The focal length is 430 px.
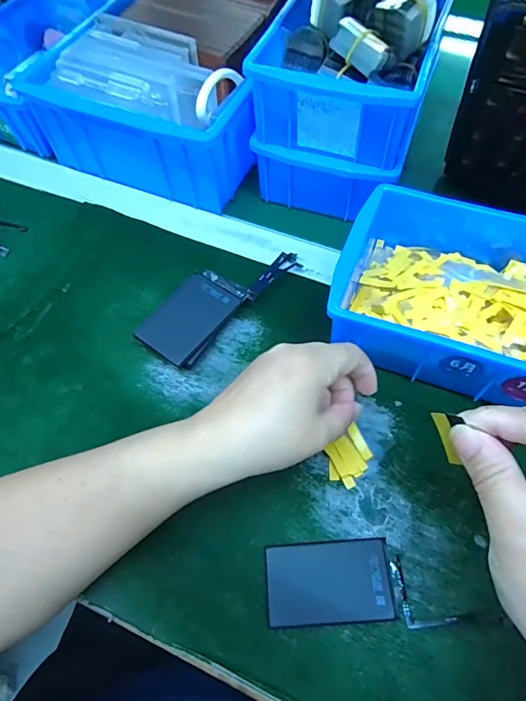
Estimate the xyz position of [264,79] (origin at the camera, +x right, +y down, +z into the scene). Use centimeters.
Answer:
(0.1, -20.0, 34.4)

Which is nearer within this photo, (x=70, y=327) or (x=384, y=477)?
(x=384, y=477)

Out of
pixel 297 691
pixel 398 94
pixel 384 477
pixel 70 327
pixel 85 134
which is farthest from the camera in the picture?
pixel 85 134

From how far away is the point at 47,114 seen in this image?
0.429 meters

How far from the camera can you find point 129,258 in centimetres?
40.7

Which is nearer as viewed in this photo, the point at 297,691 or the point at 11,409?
the point at 297,691

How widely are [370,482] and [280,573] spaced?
0.086 m

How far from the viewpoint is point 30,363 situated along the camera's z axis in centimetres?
35.1

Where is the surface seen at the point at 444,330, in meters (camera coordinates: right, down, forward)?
(0.135, -0.013, 0.318)

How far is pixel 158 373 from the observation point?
34.2 cm

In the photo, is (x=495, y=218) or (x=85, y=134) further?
(x=85, y=134)

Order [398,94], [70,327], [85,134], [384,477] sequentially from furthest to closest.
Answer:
[85,134] → [70,327] → [398,94] → [384,477]

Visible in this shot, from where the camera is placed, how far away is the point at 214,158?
391 mm

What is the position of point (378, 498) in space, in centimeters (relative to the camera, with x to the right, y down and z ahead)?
(8.0, 10.3, 28.3)

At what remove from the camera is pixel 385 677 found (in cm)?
22.7

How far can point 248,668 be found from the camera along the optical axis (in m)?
0.232

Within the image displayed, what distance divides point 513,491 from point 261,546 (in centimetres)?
16.0

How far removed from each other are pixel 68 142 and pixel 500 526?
19.06 inches

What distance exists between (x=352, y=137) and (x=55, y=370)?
29.9 cm

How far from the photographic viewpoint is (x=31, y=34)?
0.560 meters

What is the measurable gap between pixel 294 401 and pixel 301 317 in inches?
5.91

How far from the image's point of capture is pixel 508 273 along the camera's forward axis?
0.347 meters

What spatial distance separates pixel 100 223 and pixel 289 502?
1.050 ft
